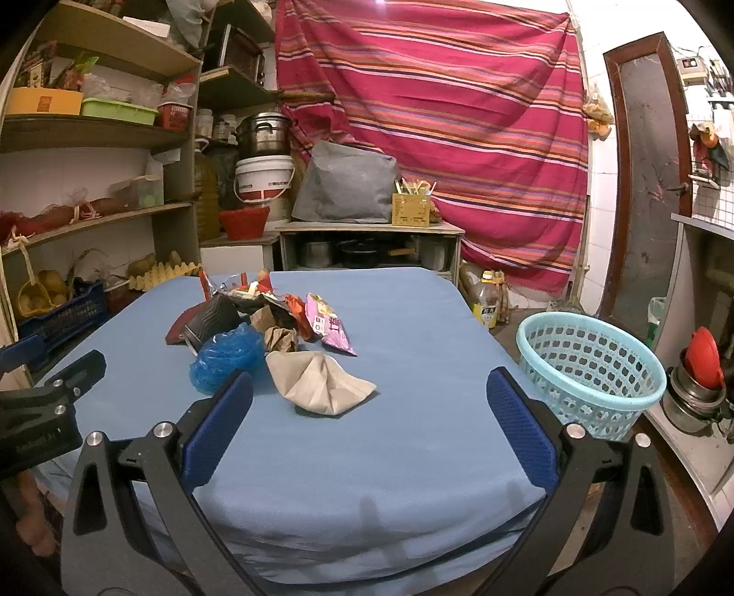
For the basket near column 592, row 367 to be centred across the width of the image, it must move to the left.
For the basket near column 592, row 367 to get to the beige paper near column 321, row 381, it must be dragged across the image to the left.
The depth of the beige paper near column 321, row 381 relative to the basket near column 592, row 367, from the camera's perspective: closer.
